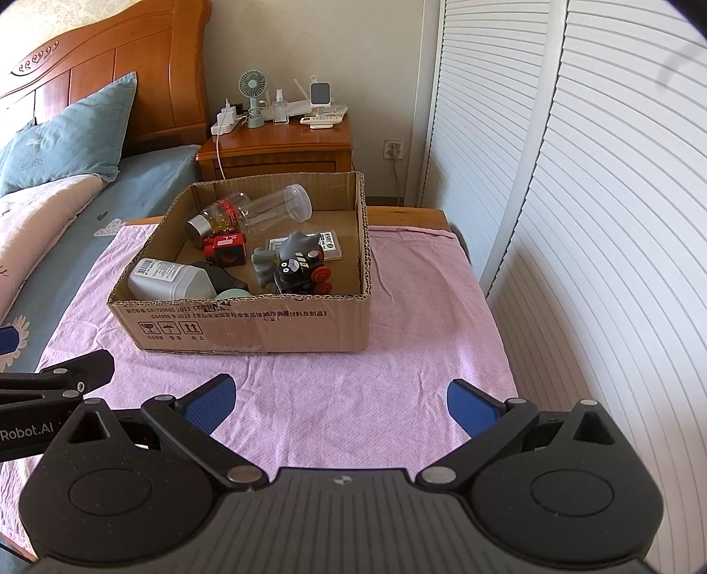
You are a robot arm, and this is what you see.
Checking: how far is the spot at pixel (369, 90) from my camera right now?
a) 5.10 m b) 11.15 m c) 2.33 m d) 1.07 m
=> d
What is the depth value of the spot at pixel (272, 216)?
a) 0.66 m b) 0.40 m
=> b
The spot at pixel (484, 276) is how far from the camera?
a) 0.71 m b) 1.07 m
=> a
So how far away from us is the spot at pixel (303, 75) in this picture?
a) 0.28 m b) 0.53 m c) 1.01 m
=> c
